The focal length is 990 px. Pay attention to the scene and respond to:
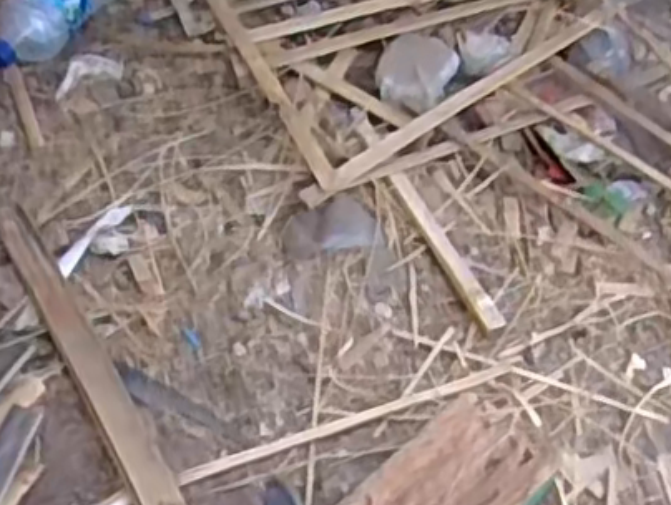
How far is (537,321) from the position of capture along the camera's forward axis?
0.997 metres

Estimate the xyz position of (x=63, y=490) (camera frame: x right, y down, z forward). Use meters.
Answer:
(-0.238, 0.209, 0.878)

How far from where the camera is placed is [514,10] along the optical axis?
52.62 inches

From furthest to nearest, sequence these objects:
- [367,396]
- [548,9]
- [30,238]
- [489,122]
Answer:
[548,9], [489,122], [30,238], [367,396]

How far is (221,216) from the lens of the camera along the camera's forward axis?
1.085 metres

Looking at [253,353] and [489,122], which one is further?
[489,122]

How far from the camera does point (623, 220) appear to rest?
1.110m

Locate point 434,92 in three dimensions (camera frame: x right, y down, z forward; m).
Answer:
(0.119, -0.192, 1.193)

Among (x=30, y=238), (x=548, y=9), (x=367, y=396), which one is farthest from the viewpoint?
(x=548, y=9)

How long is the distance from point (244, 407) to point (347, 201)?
269 mm

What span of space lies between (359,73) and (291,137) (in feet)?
0.642

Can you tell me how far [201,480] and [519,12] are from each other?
0.789 m

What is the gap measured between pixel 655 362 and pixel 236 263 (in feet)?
1.421

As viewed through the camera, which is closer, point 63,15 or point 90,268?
point 90,268

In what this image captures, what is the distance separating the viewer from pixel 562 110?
118.3cm

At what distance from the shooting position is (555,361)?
37.67 inches

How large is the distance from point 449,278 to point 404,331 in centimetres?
7.5

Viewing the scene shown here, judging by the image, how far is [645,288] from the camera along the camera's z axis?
102.1 centimetres

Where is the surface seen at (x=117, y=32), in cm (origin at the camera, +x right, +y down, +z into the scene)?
(-28.1, -28.4, 129.8)

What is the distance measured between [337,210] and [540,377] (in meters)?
0.288

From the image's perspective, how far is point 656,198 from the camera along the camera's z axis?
110.8 cm

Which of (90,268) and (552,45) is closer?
(90,268)

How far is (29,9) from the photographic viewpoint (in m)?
1.220
